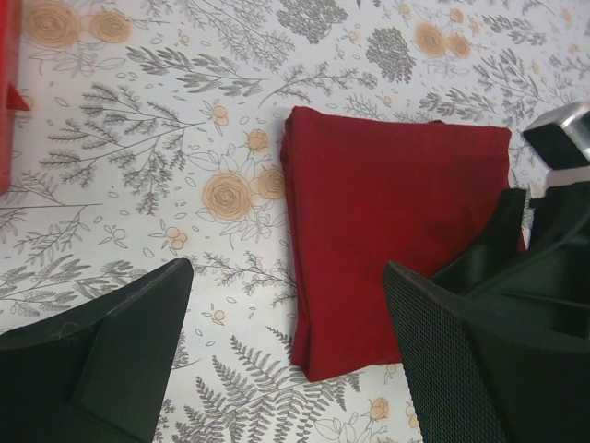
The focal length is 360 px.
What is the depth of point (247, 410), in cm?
27.1
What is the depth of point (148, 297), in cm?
10.7
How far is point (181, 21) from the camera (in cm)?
29.8
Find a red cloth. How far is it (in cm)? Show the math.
Position in the image: (404, 193)
Edge pixels: (374, 363), (399, 123)
Size in the image = √((399 − 374)² + (363 − 123)²) = 241 px
Actual size ≈ 21.1 cm
Distance from the camera = focal length × actual size / size in the image = 360 × 21.1 / 241 = 31.5 cm
